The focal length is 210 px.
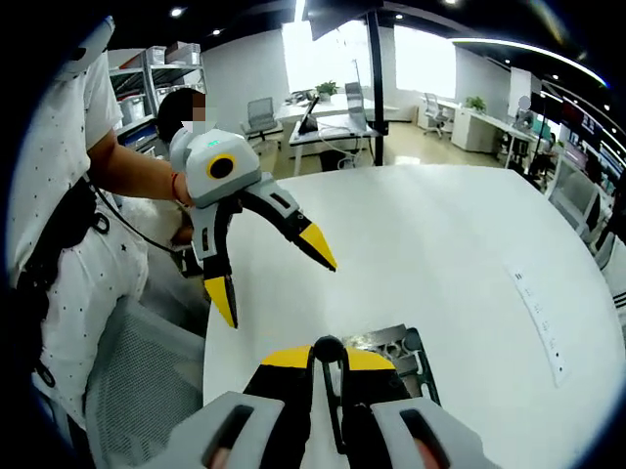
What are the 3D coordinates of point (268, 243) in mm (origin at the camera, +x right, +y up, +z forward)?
(-108, 8, 409)

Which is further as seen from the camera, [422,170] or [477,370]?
[422,170]

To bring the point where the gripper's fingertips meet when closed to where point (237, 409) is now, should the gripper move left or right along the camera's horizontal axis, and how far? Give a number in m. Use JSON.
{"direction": "left", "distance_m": 0.031}

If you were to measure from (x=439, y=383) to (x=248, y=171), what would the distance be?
34.0 centimetres

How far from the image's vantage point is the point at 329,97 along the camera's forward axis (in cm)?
228.5

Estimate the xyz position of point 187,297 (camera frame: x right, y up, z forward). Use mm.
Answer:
(-274, -101, 350)

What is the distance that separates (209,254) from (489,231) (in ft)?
1.782

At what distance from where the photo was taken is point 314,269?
1.162 ft

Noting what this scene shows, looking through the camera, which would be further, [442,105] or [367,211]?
[442,105]

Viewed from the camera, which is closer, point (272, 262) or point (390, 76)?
point (272, 262)

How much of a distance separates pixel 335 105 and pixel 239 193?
228.0 centimetres

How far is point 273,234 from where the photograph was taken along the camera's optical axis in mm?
430

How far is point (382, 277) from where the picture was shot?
1.076ft

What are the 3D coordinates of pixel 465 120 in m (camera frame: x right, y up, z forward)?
(2.378, 2.119, 2.344)

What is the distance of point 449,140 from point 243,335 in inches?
171.99

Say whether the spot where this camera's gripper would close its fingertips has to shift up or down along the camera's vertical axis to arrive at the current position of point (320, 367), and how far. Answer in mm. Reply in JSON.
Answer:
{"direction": "down", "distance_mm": 95}

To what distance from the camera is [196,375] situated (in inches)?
9.43

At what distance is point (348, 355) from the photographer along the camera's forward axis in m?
0.100

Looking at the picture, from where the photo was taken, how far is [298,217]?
206 millimetres

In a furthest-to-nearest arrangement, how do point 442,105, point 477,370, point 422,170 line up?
1. point 442,105
2. point 422,170
3. point 477,370

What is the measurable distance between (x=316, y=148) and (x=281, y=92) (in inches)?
77.52

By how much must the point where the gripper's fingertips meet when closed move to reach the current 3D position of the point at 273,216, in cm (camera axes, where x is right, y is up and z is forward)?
(-5.5, 9.5, 8.7)

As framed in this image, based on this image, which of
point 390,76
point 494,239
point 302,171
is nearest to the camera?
point 494,239

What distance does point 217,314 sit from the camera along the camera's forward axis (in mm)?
304

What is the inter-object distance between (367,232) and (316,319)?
0.204 meters

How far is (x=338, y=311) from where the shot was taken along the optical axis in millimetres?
295

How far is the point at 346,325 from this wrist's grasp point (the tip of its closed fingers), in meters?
0.163
